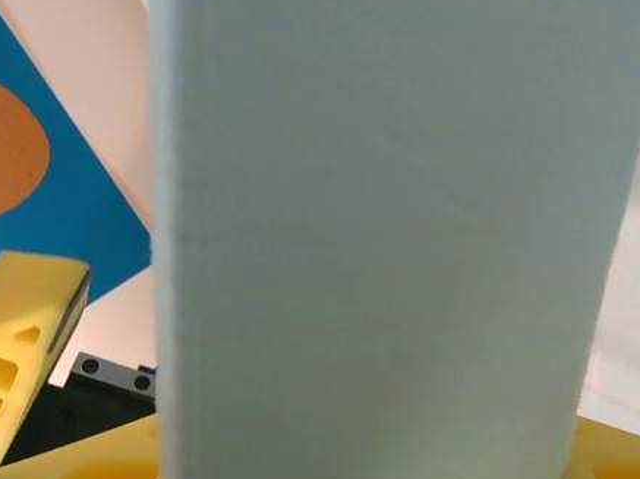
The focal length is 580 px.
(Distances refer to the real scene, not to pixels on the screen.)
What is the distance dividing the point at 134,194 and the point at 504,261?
2.291 ft

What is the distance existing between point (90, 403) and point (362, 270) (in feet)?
0.62

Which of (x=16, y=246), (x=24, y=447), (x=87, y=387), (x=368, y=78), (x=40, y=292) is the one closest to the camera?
(x=368, y=78)

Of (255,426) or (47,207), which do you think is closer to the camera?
(255,426)

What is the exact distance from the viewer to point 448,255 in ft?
0.17

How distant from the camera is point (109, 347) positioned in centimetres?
73.5

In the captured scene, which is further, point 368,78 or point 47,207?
point 47,207

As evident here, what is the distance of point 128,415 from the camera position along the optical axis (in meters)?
0.21

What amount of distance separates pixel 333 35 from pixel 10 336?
0.428 feet

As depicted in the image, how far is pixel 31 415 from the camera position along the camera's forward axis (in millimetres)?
198

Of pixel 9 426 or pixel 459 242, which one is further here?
pixel 9 426

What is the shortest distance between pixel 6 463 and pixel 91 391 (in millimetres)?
41

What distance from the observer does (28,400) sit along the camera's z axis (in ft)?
0.51

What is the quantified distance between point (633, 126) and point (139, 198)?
704 mm

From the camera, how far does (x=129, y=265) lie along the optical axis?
2.378 feet

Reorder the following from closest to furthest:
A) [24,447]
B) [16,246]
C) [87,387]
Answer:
[24,447]
[87,387]
[16,246]

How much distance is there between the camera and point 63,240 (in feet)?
2.25

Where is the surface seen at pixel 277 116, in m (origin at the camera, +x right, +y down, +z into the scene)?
(-0.003, -0.010, 0.048)

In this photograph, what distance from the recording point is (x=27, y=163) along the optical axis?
2.144 ft

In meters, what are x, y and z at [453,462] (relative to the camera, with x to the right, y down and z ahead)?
(0.014, 0.022, 0.058)

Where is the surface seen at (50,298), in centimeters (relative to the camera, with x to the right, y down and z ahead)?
(-6.5, 1.4, 14.4)

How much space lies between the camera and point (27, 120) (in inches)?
25.31

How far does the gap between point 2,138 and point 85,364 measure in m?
0.51
